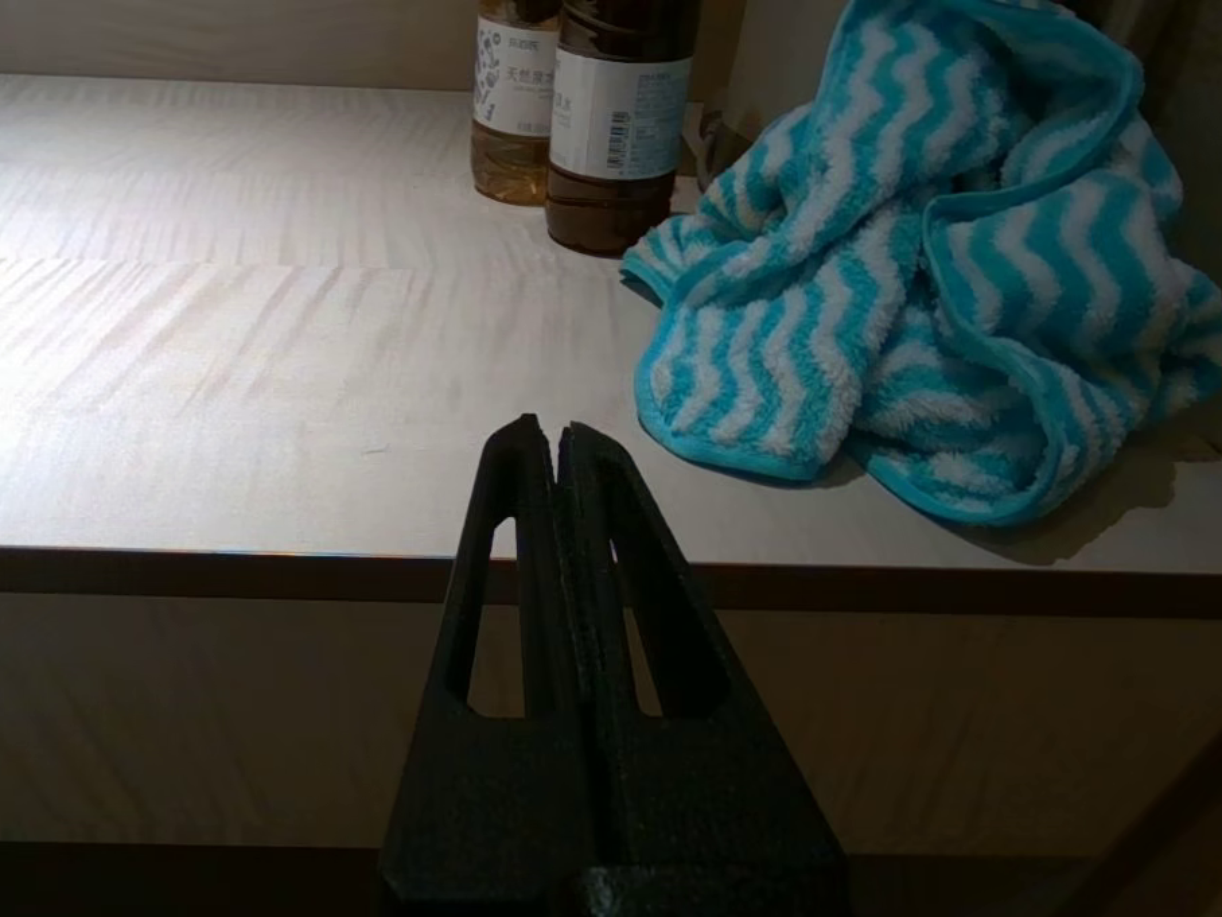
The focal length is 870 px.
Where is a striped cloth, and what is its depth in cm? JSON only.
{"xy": [940, 311], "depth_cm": 28.7}
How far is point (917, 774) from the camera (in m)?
0.335
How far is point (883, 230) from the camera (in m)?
0.303
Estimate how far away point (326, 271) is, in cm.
42.3
